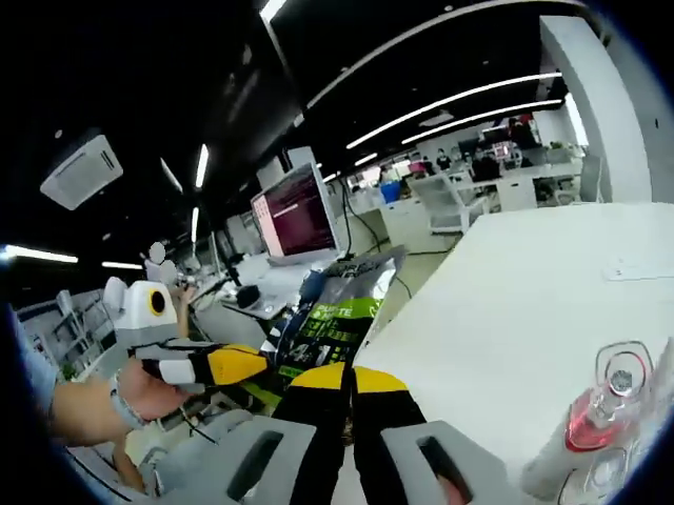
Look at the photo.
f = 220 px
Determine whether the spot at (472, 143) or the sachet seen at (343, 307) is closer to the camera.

The sachet seen at (343, 307).

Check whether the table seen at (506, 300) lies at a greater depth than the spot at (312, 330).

Yes.

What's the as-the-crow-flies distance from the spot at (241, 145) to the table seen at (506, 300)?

~72.9 cm.

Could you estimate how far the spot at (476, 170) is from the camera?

~214.0 cm.

